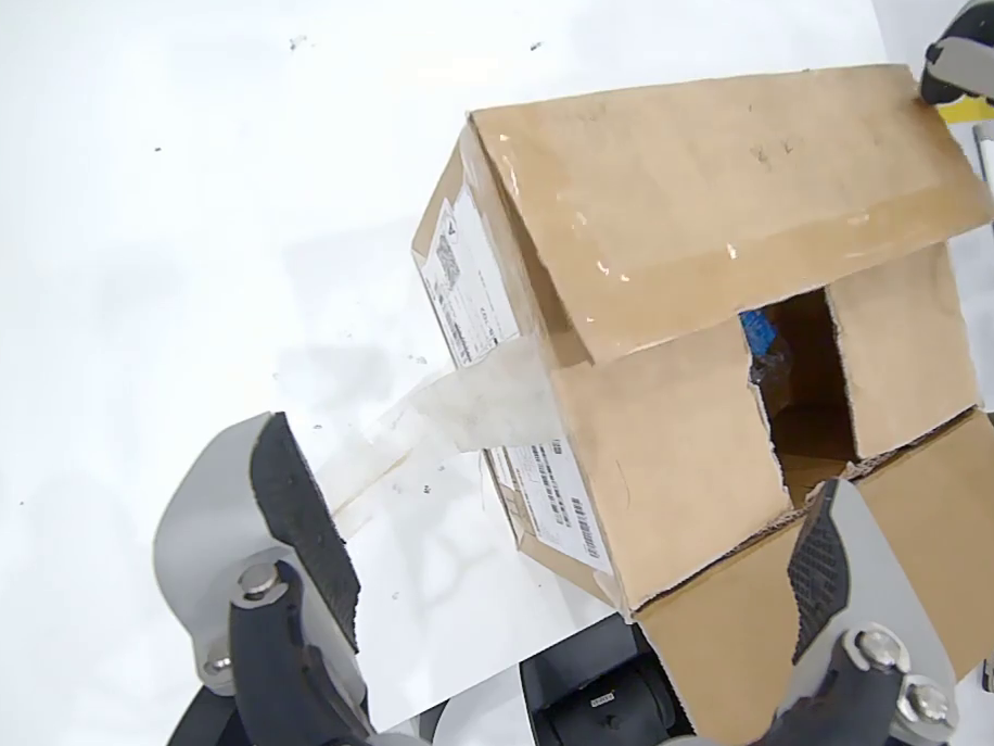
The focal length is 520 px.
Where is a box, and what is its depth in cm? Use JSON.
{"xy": [616, 228], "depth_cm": 23.1}
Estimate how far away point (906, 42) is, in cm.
144.1
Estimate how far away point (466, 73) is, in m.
0.371
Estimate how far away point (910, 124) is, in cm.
30.6
